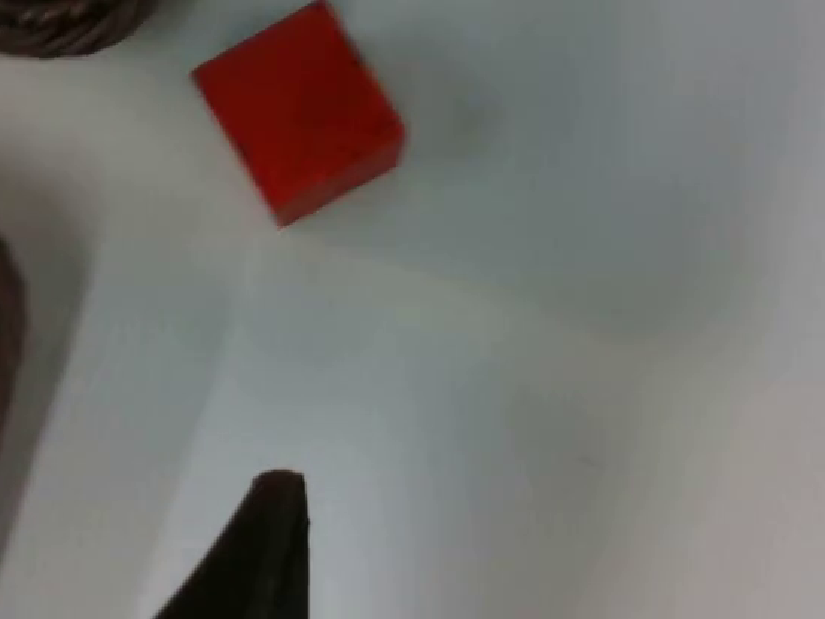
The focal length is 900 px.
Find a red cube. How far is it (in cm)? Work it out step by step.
Pixel: (301, 112)
Edge pixels: (257, 33), (350, 189)
Apparent span = sqrt((350 - 257)^2 + (189 - 33)^2) = 182 px
Real span: about 5.9 cm
Depth = focal length * real span / apparent span = 900 * 5.9 / 182 = 29.2 cm
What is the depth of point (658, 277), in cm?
31.8
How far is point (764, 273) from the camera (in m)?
0.32
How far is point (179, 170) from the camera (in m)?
0.32
